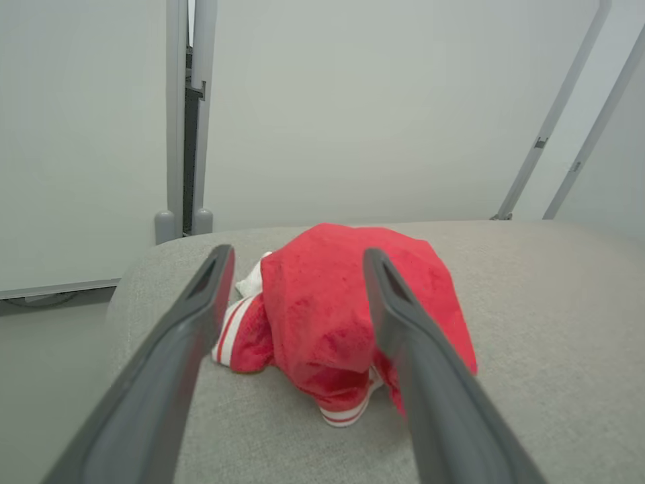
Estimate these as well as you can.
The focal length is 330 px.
**Question:** If I drew a straight line from the spot at pixel (68, 267) to the spot at pixel (31, 81), how long would it be?
A) 71.1 cm B) 35.3 cm
**Answer:** B) 35.3 cm

**Question:** Between the spot at pixel (68, 267) and the spot at pixel (466, 382), what's closest to the camera?
A) the spot at pixel (466, 382) B) the spot at pixel (68, 267)
**Answer:** A) the spot at pixel (466, 382)

**Question:** Please identify which of the spot at pixel (121, 255) and the spot at pixel (119, 113) is nearest the camera.
A) the spot at pixel (121, 255) B) the spot at pixel (119, 113)
**Answer:** B) the spot at pixel (119, 113)

**Question:** How far into the scene is the spot at pixel (31, 81), counting from the camera?
A) 45.8 cm B) 28.2 cm C) 17.3 cm D) 74.3 cm
**Answer:** A) 45.8 cm

**Question:** How far is the spot at pixel (375, 411) from me, looking through this camera?
A) 23.1 cm B) 10.6 cm C) 4.9 cm
**Answer:** A) 23.1 cm

